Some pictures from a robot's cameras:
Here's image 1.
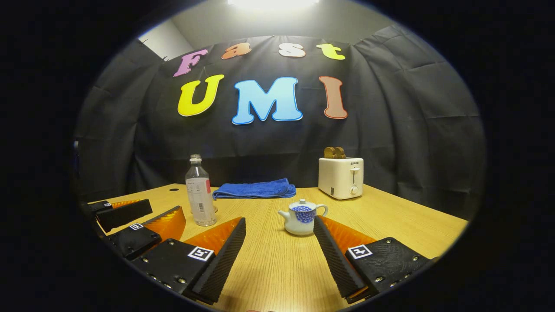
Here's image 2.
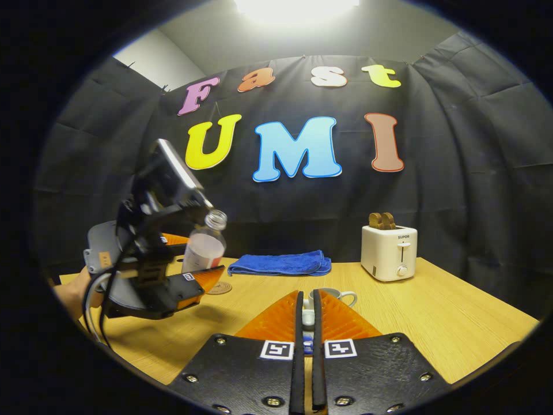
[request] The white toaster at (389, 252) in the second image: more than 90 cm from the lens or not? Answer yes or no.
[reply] No.
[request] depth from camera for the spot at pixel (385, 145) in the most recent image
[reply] The depth is 61.6 cm.
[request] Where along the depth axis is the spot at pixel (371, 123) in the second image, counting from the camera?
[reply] Estimated at 63.0 cm.
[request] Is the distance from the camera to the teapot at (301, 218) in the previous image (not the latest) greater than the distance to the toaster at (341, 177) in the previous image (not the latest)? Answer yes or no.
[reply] No.
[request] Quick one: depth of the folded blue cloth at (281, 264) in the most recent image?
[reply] Somewhere near 59.8 cm.
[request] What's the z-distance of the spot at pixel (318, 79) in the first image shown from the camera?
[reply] Depth: 65.4 cm.
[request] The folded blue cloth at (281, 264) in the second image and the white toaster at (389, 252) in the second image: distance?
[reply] Straight line: 35.1 cm.
